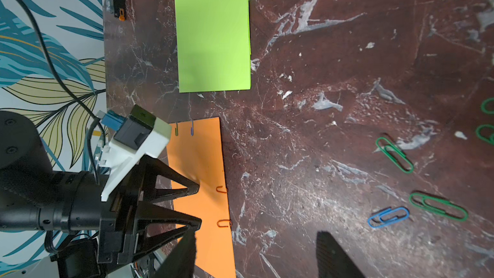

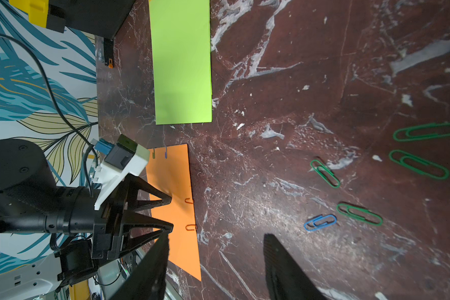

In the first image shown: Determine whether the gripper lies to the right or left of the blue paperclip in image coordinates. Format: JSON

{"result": "left"}

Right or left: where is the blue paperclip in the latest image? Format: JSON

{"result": "right"}

